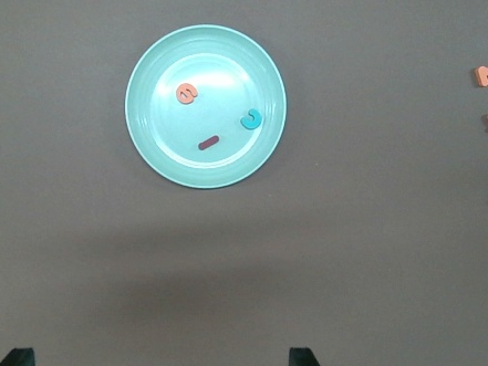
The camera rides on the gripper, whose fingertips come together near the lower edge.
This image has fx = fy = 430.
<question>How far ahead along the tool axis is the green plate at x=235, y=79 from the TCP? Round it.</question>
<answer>It's 39cm.</answer>
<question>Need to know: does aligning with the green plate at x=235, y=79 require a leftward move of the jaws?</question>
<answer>no</answer>
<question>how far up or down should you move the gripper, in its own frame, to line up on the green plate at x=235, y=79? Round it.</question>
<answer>The gripper should go 17cm up.</answer>
